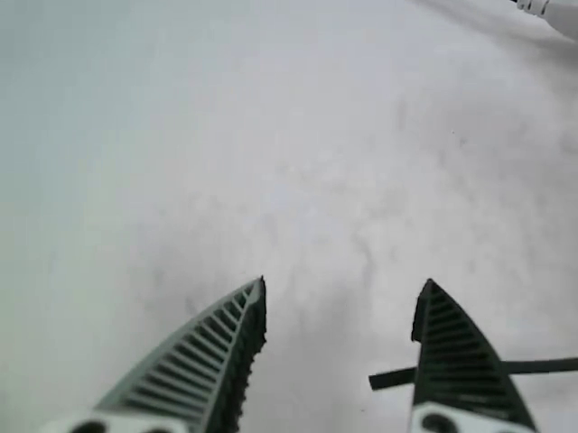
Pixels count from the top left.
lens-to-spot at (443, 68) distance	0.21 m
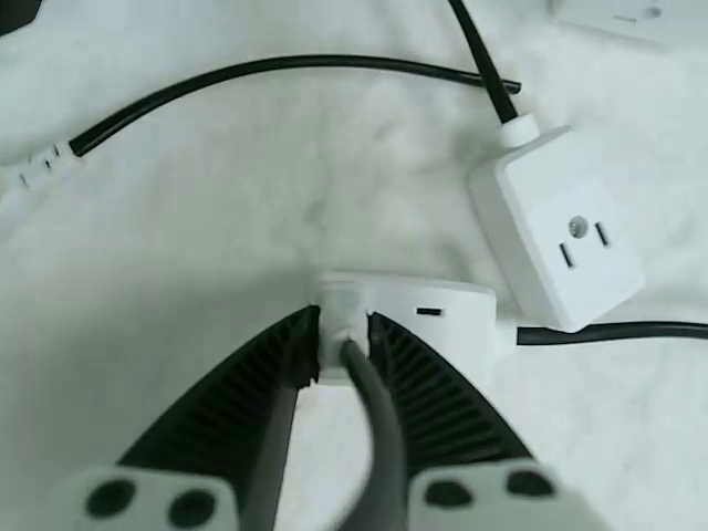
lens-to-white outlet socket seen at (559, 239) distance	0.14 m
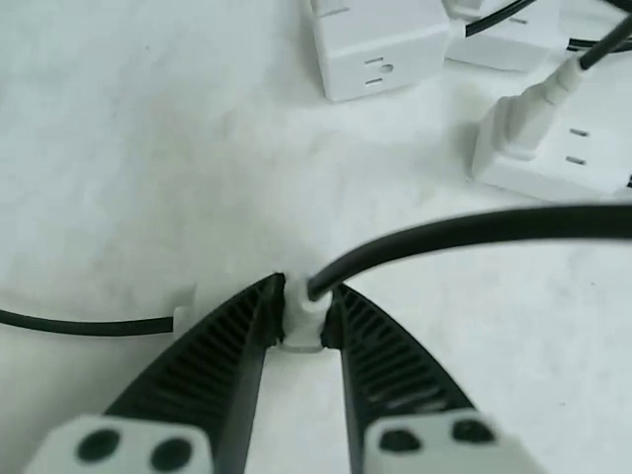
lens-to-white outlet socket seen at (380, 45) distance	0.16 m
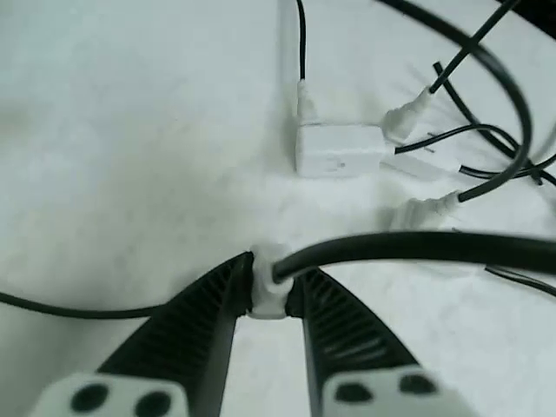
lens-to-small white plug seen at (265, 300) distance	0.13 m
